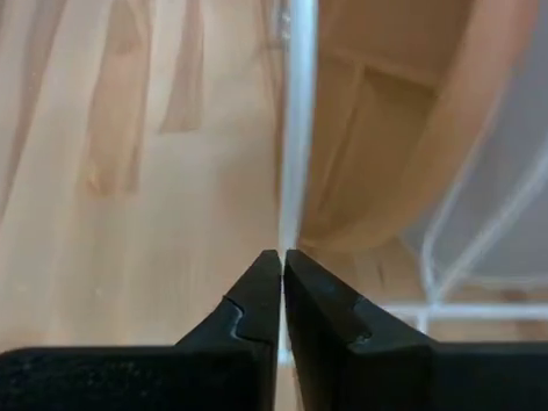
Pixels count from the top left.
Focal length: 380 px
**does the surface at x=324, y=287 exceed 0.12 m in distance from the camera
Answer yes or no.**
No.

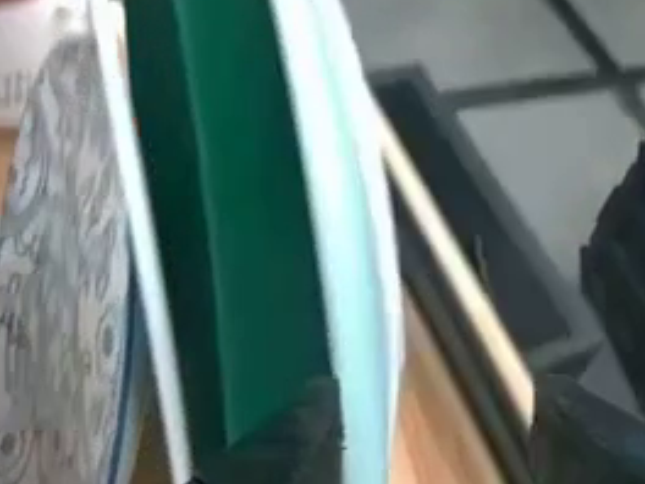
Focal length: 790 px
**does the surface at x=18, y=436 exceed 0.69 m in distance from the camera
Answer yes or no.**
No.

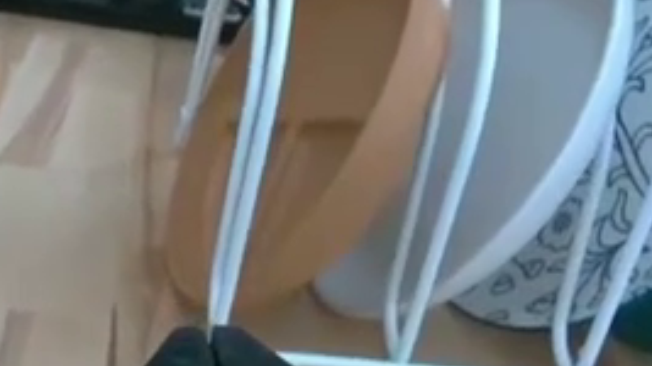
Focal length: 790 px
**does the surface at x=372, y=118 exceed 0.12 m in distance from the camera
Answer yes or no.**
Yes.

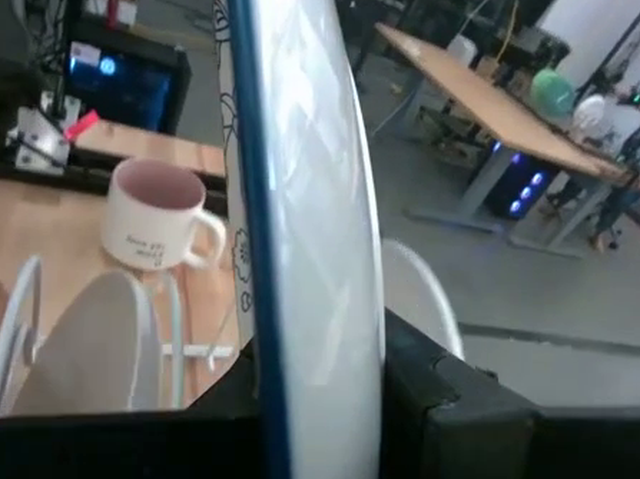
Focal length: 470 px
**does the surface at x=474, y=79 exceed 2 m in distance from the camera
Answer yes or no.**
Yes.

